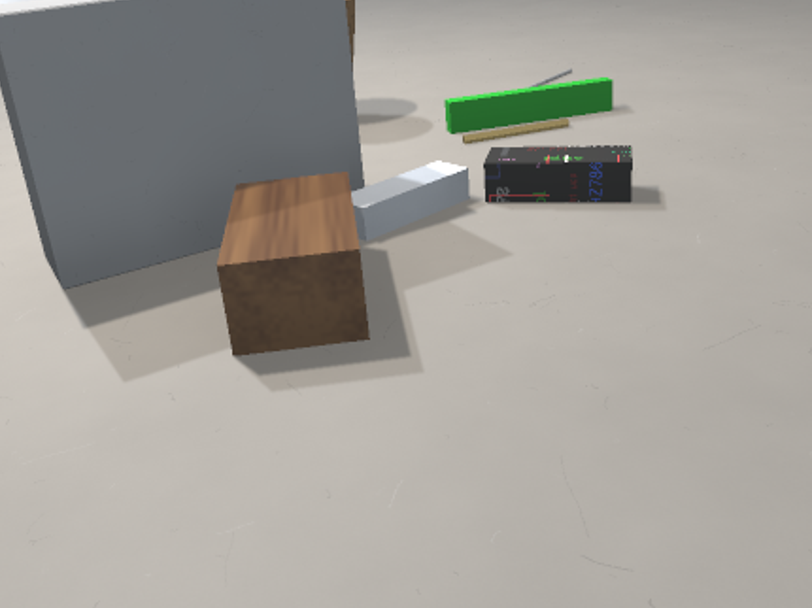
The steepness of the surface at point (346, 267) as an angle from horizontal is 90 deg.
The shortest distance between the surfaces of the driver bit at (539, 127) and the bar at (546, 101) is 1.8 centimeters.
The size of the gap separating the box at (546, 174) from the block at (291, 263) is 7.6 centimeters.
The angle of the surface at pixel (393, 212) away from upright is 0 deg.
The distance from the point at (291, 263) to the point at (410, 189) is 12.4 centimeters.
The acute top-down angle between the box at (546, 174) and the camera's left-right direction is 13 deg.
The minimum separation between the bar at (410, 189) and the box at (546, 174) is 0.9 centimeters.
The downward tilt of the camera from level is 26 deg.
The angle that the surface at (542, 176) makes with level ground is 90 deg.
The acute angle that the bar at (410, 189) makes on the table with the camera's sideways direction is 43 deg.
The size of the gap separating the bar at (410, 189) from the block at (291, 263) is 0.6 centimeters.
